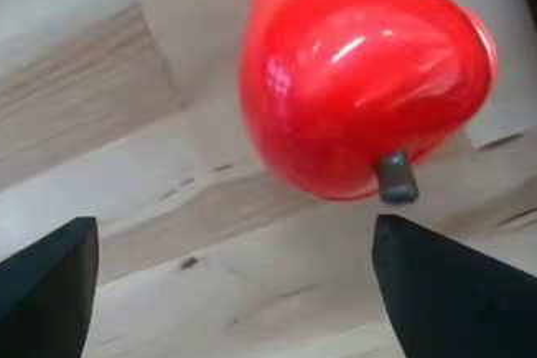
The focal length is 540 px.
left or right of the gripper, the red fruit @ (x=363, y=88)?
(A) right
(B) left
(A)
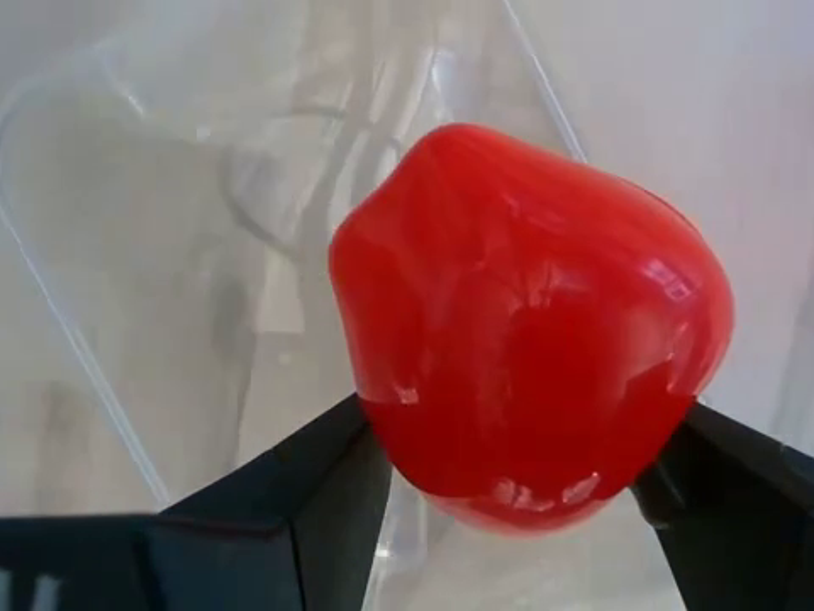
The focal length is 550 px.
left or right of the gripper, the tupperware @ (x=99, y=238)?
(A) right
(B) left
(B)
